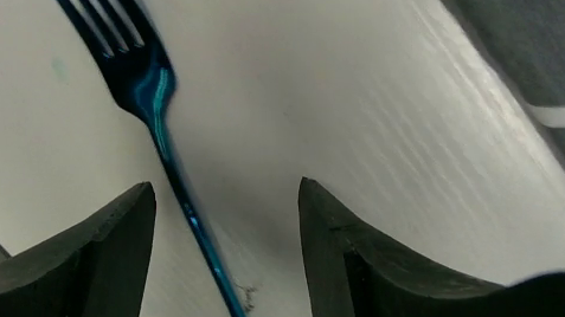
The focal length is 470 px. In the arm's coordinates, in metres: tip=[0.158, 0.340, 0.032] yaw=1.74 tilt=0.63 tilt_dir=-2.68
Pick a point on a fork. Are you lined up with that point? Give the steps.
Fork: at (128, 52)
Where the gripper would land if it went straight down: (232, 180)
Offset right in the picture ≈ -0.031 m
Offset up in the picture ≈ 0.043 m
Picture right, in the arm's axes = (cos(yaw), sin(yaw)) = (cos(1.74), sin(1.74)) = (-0.168, 0.986)
Picture up, in the arm's axes = (-sin(yaw), cos(yaw)) = (-0.986, -0.168)
Move = offset right × picture right + offset up × picture up = -0.031 × (-0.168, 0.986) + 0.043 × (-0.986, -0.168) = (-0.037, -0.038) m
Target = tip + move = (0.158, 0.340) + (-0.037, -0.038) = (0.121, 0.302) m
Length of the move = √((-0.037)² + (-0.038)²) = 0.053 m
Lined up (within 0.02 m)? 0.053 ≥ 0.02, so no
